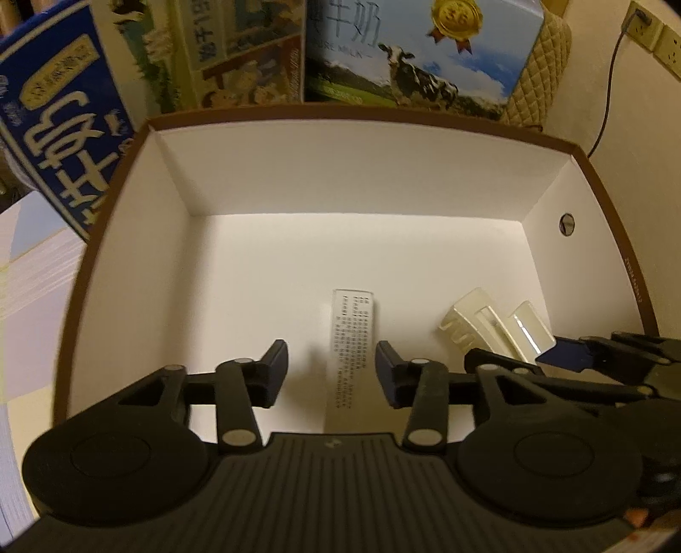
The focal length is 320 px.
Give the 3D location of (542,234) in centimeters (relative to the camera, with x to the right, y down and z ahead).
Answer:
(20.3, -3.4, 25.8)

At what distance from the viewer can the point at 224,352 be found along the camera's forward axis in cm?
22.3

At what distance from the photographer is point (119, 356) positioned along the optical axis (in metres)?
0.15

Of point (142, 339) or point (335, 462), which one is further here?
point (142, 339)

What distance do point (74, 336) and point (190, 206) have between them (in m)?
0.17

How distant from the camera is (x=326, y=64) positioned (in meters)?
0.30

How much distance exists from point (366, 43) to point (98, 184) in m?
0.28

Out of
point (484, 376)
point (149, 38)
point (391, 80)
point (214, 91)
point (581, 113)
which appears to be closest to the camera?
point (484, 376)

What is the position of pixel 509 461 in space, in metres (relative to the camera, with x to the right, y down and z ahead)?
(0.035, 0.038, 0.047)

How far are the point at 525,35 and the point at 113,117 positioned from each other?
0.33m

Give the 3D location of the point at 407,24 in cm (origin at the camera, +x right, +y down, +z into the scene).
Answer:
(6.9, -22.8, 22.3)

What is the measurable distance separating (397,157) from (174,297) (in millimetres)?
204

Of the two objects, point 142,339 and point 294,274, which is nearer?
point 142,339

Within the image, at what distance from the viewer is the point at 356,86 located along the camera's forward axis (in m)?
0.31

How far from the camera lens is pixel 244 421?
0.218ft

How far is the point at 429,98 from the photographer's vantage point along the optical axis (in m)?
0.28

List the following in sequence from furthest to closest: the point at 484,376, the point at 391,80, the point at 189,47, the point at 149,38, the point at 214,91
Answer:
the point at 391,80 > the point at 214,91 > the point at 189,47 > the point at 149,38 > the point at 484,376

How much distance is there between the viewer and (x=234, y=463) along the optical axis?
51mm

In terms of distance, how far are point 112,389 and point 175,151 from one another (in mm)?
168

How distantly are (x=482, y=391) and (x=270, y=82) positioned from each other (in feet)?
1.01

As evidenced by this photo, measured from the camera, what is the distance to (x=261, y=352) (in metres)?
0.23

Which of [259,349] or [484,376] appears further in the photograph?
[259,349]

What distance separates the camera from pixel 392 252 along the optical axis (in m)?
0.27
